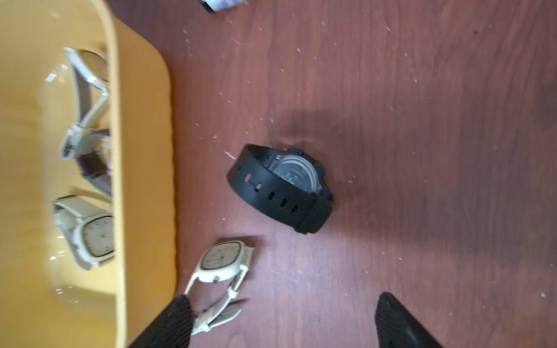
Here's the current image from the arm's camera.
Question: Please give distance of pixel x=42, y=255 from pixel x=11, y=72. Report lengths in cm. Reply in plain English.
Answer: It's about 15.0 centimeters.

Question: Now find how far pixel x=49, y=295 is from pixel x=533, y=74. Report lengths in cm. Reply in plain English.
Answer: Roughly 39.6 centimeters.

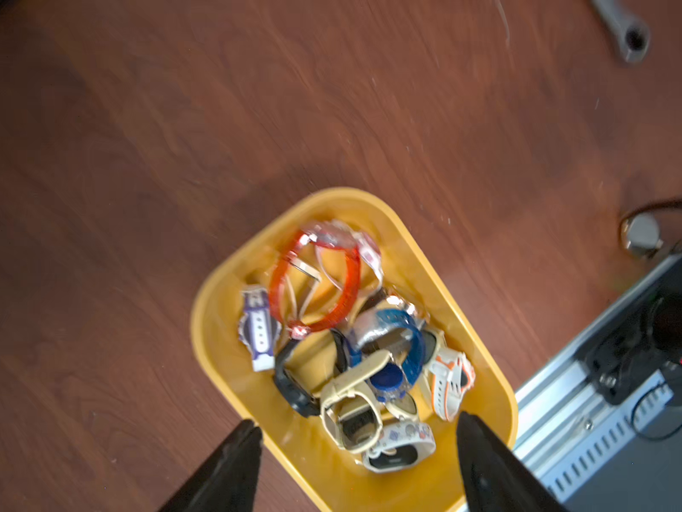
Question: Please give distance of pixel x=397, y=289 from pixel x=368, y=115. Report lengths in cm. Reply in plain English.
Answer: It's about 15.2 centimeters.

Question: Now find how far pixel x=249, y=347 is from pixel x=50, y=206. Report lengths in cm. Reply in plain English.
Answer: Roughly 19.9 centimeters.

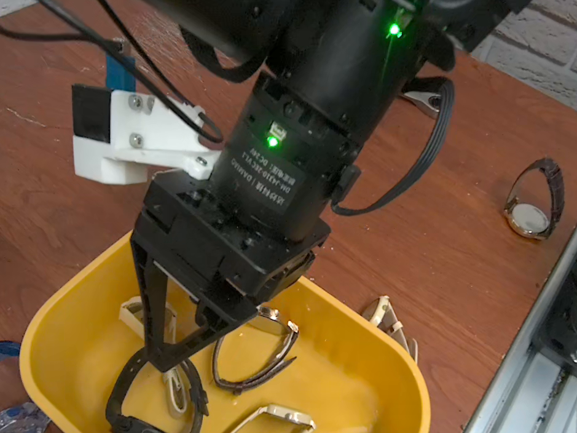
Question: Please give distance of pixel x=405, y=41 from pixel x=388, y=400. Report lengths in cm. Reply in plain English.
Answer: It's about 22.2 centimeters.

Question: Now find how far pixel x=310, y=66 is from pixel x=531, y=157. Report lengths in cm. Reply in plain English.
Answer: Roughly 42.4 centimeters.

